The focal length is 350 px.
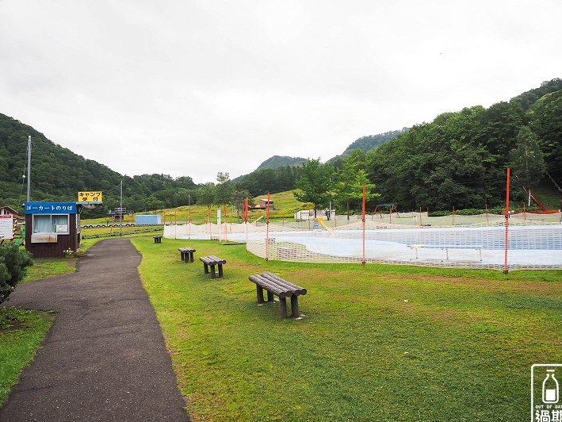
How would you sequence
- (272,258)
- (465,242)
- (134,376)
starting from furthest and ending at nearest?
(465,242), (272,258), (134,376)

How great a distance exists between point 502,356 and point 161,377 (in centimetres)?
422

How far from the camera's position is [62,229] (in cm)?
1936

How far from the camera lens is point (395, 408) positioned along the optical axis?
11.1 feet

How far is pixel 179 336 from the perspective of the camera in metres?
5.77

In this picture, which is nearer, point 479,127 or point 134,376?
point 134,376

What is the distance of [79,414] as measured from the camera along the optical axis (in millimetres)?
3489

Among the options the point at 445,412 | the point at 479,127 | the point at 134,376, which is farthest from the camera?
the point at 479,127

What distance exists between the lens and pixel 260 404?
3.56 m

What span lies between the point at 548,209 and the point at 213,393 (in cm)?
6230

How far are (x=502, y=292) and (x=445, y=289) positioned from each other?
111cm

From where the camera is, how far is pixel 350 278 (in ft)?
33.0

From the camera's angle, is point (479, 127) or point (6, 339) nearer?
point (6, 339)

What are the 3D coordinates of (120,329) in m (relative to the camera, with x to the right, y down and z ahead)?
(-2.86, 2.11, 6.21)

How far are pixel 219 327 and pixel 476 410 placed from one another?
4060 mm

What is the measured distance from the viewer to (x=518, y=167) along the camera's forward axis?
52267 mm

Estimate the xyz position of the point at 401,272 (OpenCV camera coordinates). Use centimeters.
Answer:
(359, 184, 1060)

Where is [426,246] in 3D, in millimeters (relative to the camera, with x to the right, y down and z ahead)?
(7203, 1750, 17568)

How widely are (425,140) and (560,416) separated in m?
69.9

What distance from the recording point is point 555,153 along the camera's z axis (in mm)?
57379

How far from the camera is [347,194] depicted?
5781 cm

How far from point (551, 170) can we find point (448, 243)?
5336 centimetres

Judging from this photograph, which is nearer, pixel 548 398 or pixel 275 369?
pixel 548 398
